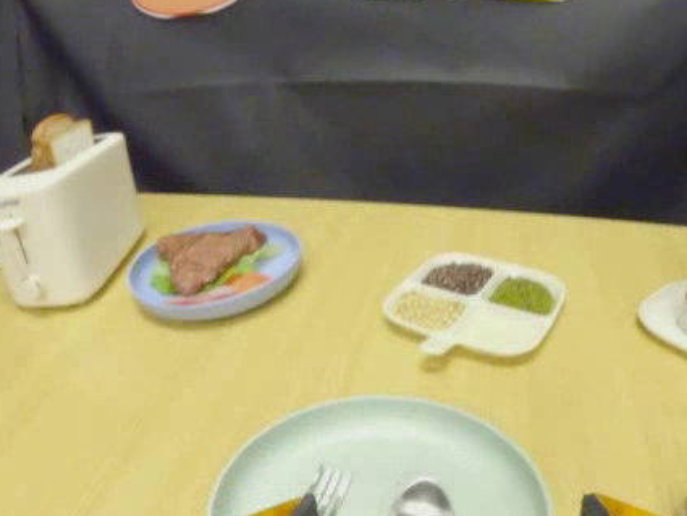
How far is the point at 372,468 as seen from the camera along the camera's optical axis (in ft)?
1.06

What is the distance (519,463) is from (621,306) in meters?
0.29

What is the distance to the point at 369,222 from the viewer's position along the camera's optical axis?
74.7cm

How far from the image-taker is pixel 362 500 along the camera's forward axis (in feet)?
0.97

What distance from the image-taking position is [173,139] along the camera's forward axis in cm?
93.4

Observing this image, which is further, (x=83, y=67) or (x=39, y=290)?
(x=83, y=67)

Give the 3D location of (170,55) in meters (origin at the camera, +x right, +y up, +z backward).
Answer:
(-0.343, 0.422, -0.866)

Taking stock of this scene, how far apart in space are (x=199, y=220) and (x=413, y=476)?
58.0 centimetres

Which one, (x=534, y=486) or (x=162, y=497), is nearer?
(x=534, y=486)

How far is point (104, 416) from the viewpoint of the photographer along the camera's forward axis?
384 mm

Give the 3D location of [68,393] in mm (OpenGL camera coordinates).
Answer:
(-258, -132, -410)

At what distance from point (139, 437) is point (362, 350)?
21.8 centimetres

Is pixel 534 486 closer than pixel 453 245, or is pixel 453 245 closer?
pixel 534 486

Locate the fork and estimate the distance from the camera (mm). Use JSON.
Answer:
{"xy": [330, 489], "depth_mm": 307}

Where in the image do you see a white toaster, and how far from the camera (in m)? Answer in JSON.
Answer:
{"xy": [60, 217], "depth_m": 0.495}

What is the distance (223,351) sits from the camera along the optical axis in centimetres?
47.2

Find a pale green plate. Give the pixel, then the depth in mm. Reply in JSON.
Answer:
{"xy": [480, 460], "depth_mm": 311}

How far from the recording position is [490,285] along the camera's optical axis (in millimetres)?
528

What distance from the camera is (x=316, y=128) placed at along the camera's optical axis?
2.893 ft

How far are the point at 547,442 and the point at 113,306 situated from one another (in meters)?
0.48
